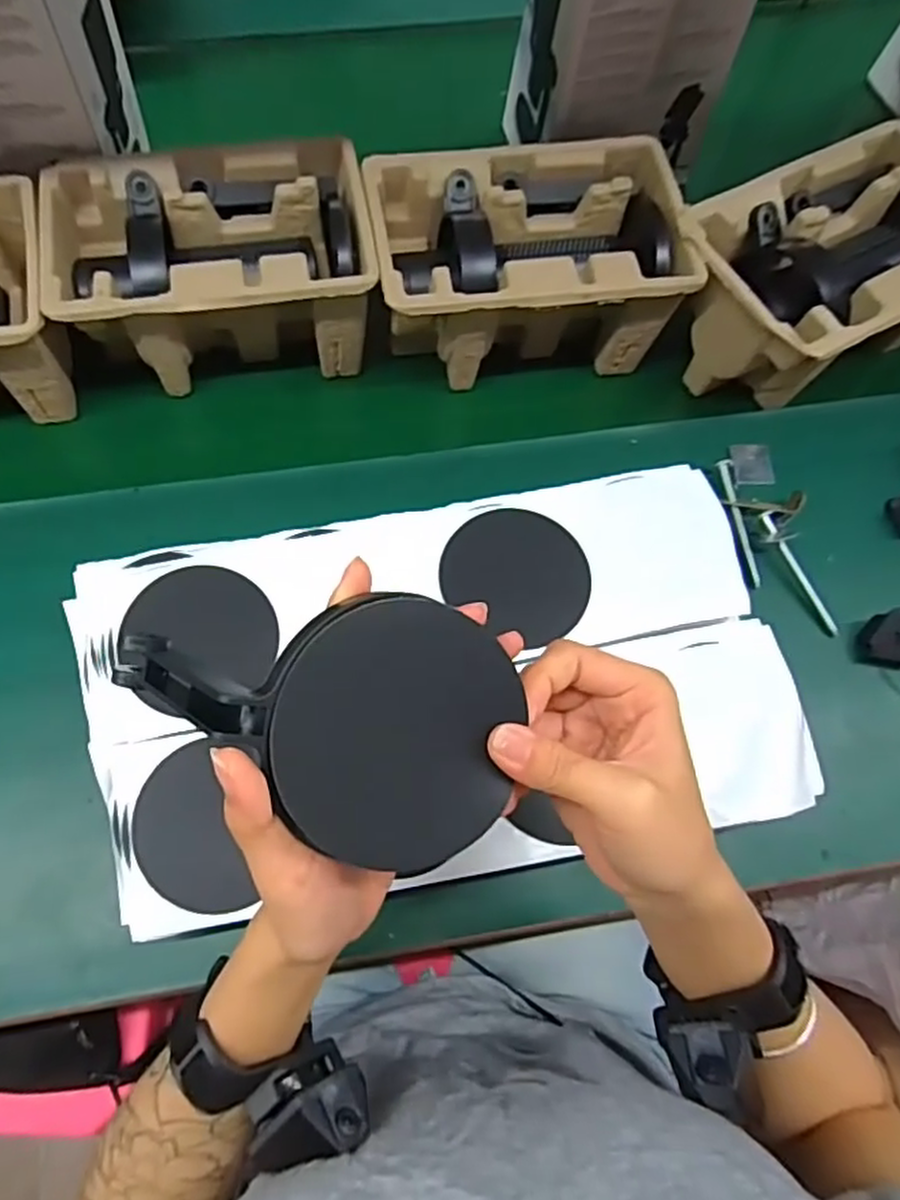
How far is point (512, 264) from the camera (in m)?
0.50
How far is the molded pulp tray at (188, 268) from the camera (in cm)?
54.1
